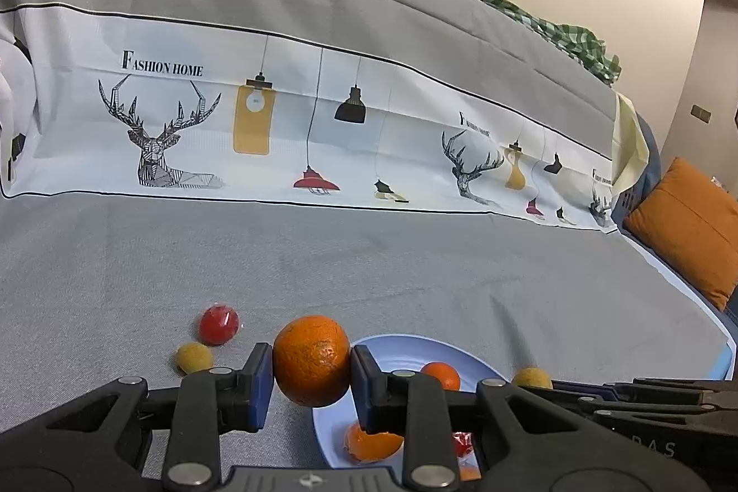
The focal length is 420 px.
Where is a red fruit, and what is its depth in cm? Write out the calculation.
Position in the image: (219, 323)
Endpoints: (198, 325), (239, 325)
Span in the image = 239 - 198 = 41 px
Physical span ≈ 3.3 cm
Distance = focal length * physical span / span in the image = 420 * 3.3 / 41 = 33.8 cm
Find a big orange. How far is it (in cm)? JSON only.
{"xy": [312, 350], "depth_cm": 14.2}
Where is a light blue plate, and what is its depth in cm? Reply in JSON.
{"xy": [392, 350], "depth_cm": 34.8}
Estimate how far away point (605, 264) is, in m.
0.789
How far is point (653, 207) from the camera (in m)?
1.168
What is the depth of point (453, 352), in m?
0.355
